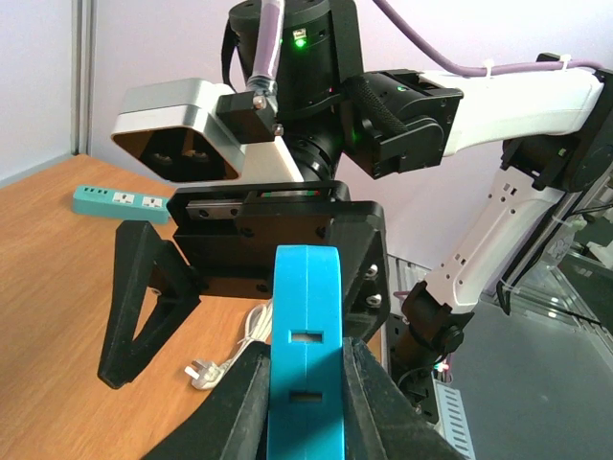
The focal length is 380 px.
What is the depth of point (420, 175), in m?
0.771
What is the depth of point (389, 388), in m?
0.066
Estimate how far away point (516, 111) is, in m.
0.311
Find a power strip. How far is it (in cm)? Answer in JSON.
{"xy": [101, 201], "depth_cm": 64.6}
